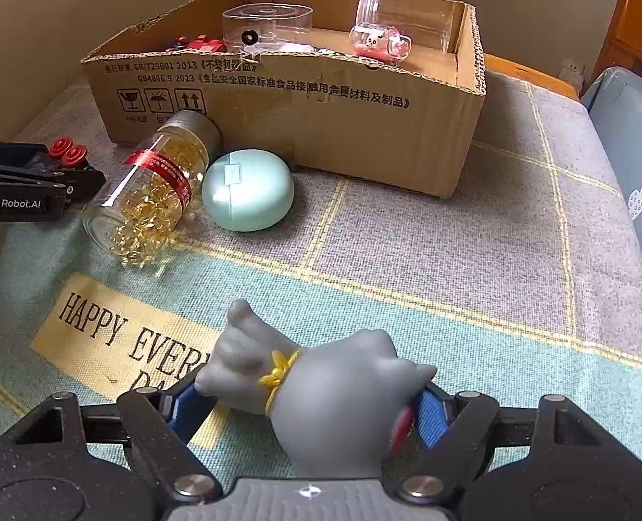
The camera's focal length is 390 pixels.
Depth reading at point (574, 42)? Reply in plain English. Relative to the camera, point (574, 42) sits at a depth of 0.976 metres.
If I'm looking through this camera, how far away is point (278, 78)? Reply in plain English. From the viewpoint of this photo, point (278, 78) is 0.188 metres away.
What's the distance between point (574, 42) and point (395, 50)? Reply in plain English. Measured point to point, point (574, 42) and point (395, 50) are 1.213 metres apart.
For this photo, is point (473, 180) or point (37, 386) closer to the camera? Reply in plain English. Point (473, 180) and point (37, 386) differ in depth, and the closer of them is point (37, 386).
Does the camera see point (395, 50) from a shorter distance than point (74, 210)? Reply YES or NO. NO
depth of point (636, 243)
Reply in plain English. Relative to the camera, point (636, 243) sits at a depth of 0.217 metres.
